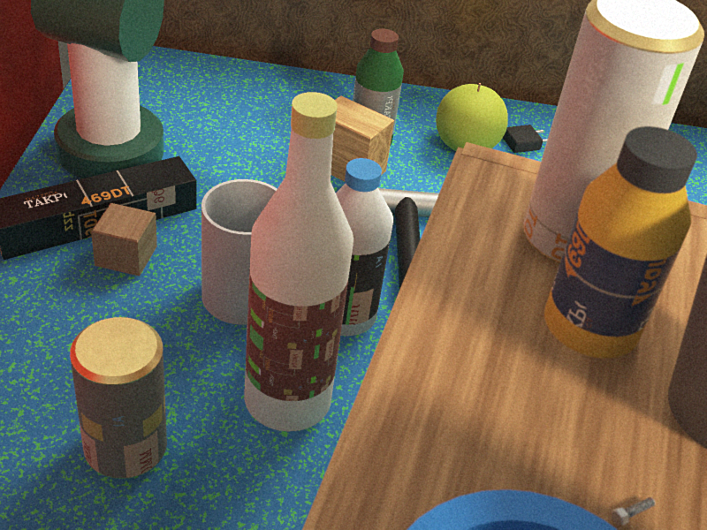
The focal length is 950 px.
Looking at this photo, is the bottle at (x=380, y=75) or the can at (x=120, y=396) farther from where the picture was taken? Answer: the bottle
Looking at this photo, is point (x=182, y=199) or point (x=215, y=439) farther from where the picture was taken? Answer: point (x=182, y=199)
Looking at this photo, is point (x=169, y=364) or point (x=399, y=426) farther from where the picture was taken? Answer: point (x=169, y=364)
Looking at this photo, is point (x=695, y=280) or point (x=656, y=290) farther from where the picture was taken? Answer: point (x=695, y=280)
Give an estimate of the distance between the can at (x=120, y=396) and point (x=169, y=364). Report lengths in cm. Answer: approximately 16.3 centimeters
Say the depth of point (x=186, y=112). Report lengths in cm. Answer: approximately 113.3 centimeters
